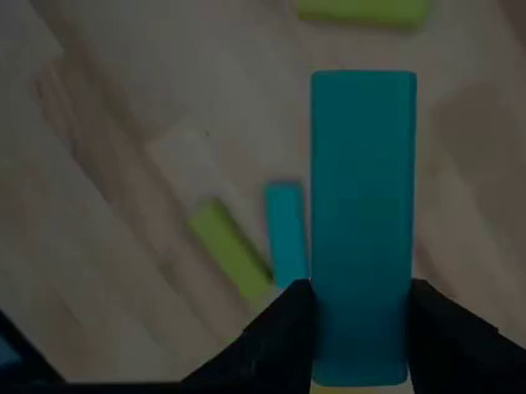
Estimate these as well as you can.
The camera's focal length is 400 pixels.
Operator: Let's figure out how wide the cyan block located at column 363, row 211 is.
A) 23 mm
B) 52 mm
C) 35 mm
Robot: A
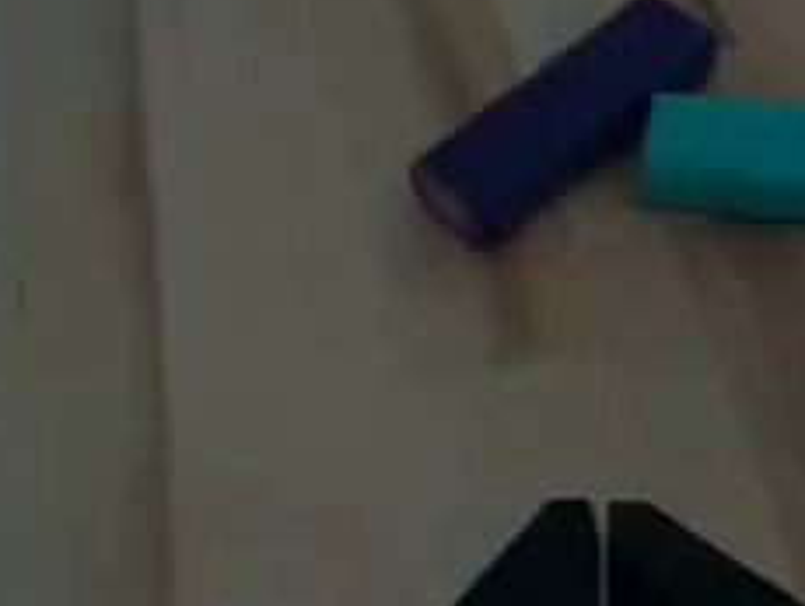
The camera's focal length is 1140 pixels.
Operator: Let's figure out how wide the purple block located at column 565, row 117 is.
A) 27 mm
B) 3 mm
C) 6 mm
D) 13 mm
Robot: A
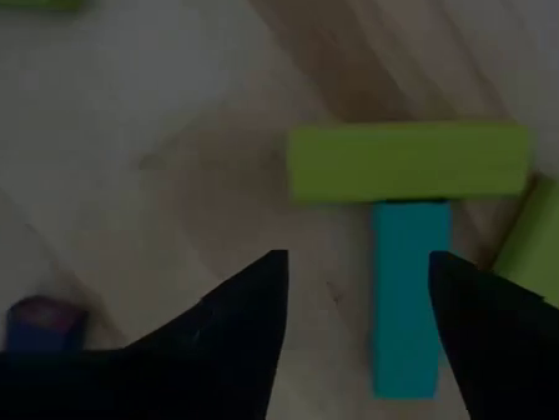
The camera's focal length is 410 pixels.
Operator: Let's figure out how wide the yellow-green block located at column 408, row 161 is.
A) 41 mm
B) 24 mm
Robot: B
